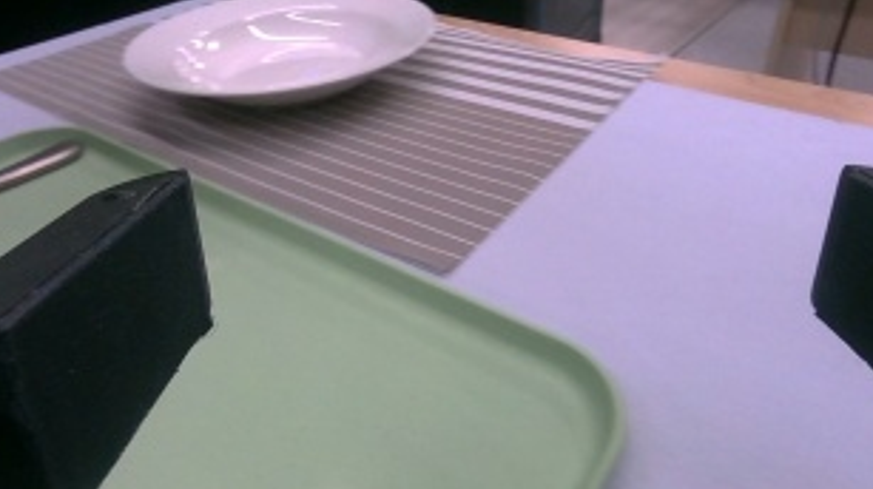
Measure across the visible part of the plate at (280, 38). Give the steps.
Real span ≈ 20.1 cm
Opposite edges: (123, 63), (432, 32)
Span in the image = sqrt((432 - 123)^2 + (63 - 32)^2) = 311 px
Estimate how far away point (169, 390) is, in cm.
21.7
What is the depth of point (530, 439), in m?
0.195
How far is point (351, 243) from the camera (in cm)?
26.7
